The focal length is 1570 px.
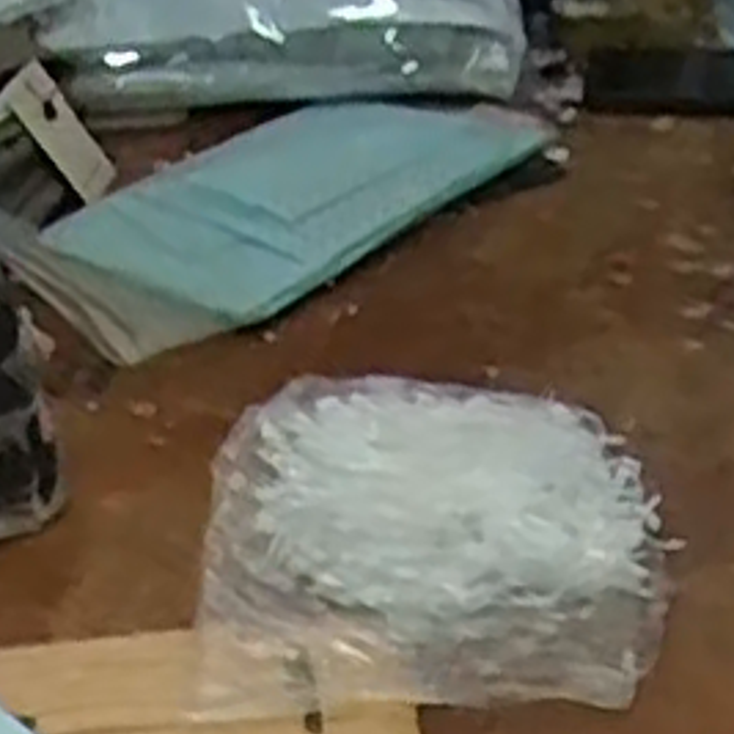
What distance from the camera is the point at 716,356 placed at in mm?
734

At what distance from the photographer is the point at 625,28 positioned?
1060 mm

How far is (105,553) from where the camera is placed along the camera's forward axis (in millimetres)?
633

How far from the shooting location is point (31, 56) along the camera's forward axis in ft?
3.027

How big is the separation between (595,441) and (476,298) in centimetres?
16.3

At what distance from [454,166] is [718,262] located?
16.1 centimetres

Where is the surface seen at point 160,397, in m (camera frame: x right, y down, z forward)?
(-0.095, 0.014, 0.731)

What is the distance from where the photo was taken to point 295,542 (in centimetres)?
60.3

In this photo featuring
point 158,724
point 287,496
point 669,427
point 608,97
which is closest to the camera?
point 158,724

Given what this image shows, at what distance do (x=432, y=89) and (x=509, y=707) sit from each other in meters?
0.539

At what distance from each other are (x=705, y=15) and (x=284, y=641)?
701 millimetres

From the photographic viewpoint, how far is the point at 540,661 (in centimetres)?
53.9

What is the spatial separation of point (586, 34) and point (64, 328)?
0.464 m

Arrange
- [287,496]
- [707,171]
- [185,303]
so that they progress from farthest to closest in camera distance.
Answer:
[707,171]
[185,303]
[287,496]

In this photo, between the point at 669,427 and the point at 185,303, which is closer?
the point at 669,427

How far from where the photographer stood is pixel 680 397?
70.1cm

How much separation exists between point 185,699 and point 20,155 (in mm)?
410

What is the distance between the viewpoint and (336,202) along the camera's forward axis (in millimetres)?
854

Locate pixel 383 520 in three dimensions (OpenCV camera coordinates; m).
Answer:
(0.006, 0.059, 0.598)

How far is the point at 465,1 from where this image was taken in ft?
3.227

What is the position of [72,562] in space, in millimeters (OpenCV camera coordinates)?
(-118, 78, 629)

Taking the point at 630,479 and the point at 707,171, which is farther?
the point at 707,171
